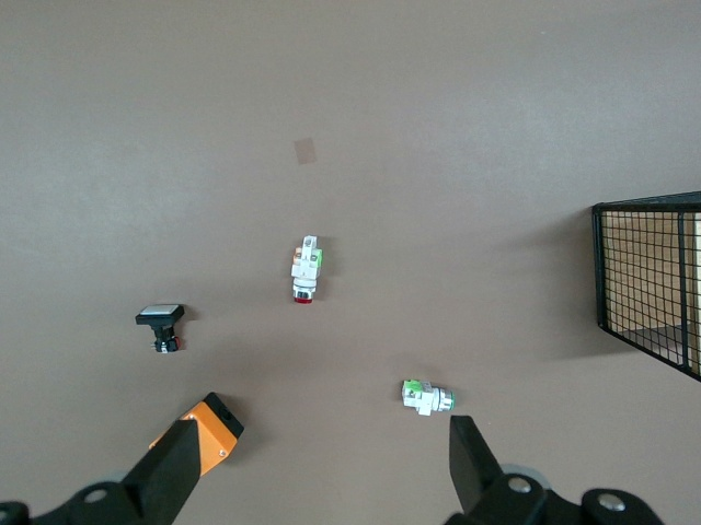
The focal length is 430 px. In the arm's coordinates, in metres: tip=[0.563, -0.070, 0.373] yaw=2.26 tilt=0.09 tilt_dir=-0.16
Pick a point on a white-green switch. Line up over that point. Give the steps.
White-green switch: pixel (425, 397)
Spot straight below the gripper: (366, 271)
Error right in the image ≈ 0.072 m
Error up in the image ≈ -0.151 m
Image right, in the arm's axes = (cos(yaw), sin(yaw)) = (cos(2.26), sin(2.26)) = (-0.636, 0.772)
Image up, in the arm's axes = (-sin(yaw), cos(yaw)) = (-0.772, -0.636)
Move = error right * image right + error up * image up = 0.072 * (-0.636, 0.772) + (-0.151) * (-0.772, -0.636) = (0.071, 0.152) m
Target = tip + move = (0.563, -0.070) + (0.071, 0.152) = (0.634, 0.082) m
Length of the move = sqrt(0.071^2 + 0.152^2) = 0.168 m
Lined up before moving (within 0.02 m)? 0.168 >= 0.02, so no
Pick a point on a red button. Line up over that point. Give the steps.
Red button: pixel (306, 271)
Spot straight below the gripper: (366, 271)
Error right in the image ≈ -0.070 m
Error up in the image ≈ 0.006 m
Image right, in the arm's axes = (cos(yaw), sin(yaw)) = (cos(2.26), sin(2.26)) = (-0.636, 0.772)
Image up, in the arm's axes = (-sin(yaw), cos(yaw)) = (-0.772, -0.636)
Move = error right * image right + error up * image up = -0.070 * (-0.636, 0.772) + 0.006 * (-0.772, -0.636) = (0.040, -0.058) m
Target = tip + move = (0.563, -0.070) + (0.040, -0.058) = (0.603, -0.128) m
Length of the move = sqrt(0.040^2 + (-0.058)^2) = 0.070 m
Lined up before moving (within 0.02 m)? 0.070 >= 0.02, so no
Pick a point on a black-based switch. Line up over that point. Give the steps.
Black-based switch: pixel (163, 327)
Spot straight below the gripper: (366, 271)
Error right in the image ≈ -0.257 m
Error up in the image ≈ -0.065 m
Image right, in the arm's axes = (cos(yaw), sin(yaw)) = (cos(2.26), sin(2.26)) = (-0.636, 0.772)
Image up, in the arm's axes = (-sin(yaw), cos(yaw)) = (-0.772, -0.636)
Move = error right * image right + error up * image up = -0.257 * (-0.636, 0.772) + (-0.065) * (-0.772, -0.636) = (0.214, -0.157) m
Target = tip + move = (0.563, -0.070) + (0.214, -0.157) = (0.777, -0.227) m
Length of the move = sqrt(0.214^2 + (-0.157)^2) = 0.265 m
Lined up before moving (within 0.02 m)? 0.265 >= 0.02, so no
